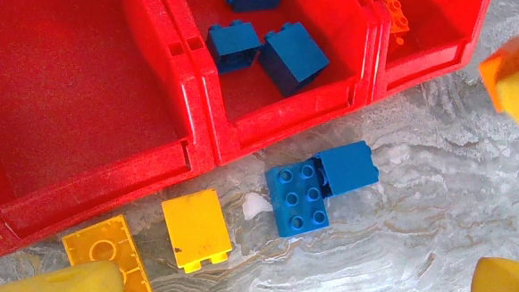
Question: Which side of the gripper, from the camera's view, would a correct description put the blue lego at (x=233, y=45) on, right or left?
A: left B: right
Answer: A

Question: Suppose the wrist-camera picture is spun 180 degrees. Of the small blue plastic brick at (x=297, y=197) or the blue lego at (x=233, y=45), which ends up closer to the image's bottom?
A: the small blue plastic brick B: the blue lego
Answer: B

